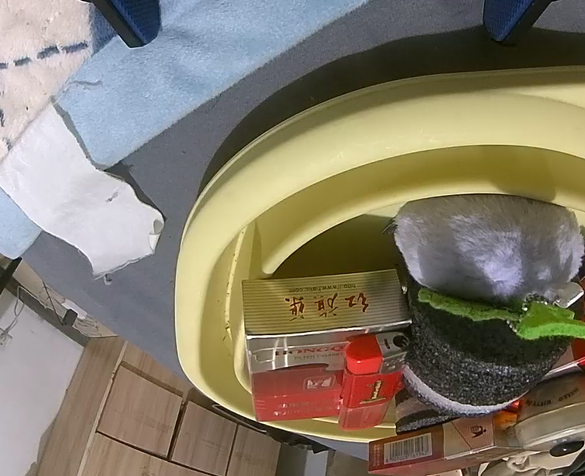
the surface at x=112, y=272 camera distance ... 219 mm
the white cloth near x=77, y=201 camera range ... 170 mm
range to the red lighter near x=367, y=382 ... 157 mm
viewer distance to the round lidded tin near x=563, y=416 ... 153 mm
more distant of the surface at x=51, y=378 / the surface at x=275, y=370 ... the surface at x=51, y=378
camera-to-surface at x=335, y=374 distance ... 166 mm
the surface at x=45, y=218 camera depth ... 185 mm
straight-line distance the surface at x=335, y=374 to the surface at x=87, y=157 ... 139 mm
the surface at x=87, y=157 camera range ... 148 mm
